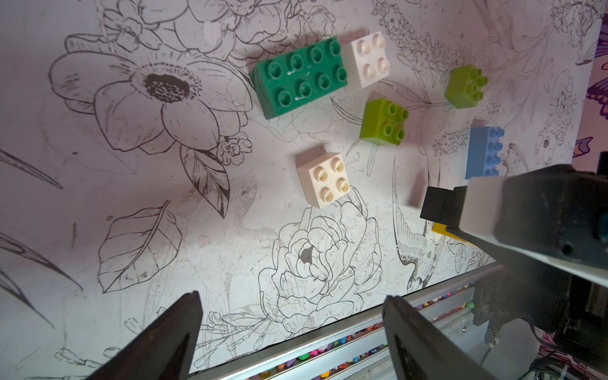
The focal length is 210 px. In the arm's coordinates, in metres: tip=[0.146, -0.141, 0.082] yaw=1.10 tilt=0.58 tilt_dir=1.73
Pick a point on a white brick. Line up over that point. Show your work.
White brick: pixel (369, 59)
Spot straight below the gripper: (248, 244)
Offset right in the image: about 0.092 m
Offset up in the image: about 0.130 m
Image right, in the arm's axes = (cos(yaw), sin(yaw)) = (cos(1.10), sin(1.10)) = (0.454, 0.891)
Image up, in the arm's axes = (-sin(yaw), cos(yaw)) = (-0.891, 0.454)
Move = offset right * image right + offset up * image up = 0.092 * (0.454, 0.891) + 0.130 * (-0.891, 0.454) = (-0.074, 0.141) m
Goal = tip + move = (0.146, -0.141) + (-0.074, 0.141) = (0.072, 0.000) m
Length of the move = sqrt((-0.074)^2 + 0.141^2) = 0.159 m
Lined up before moving (within 0.02 m)? 0.159 >= 0.02, so no
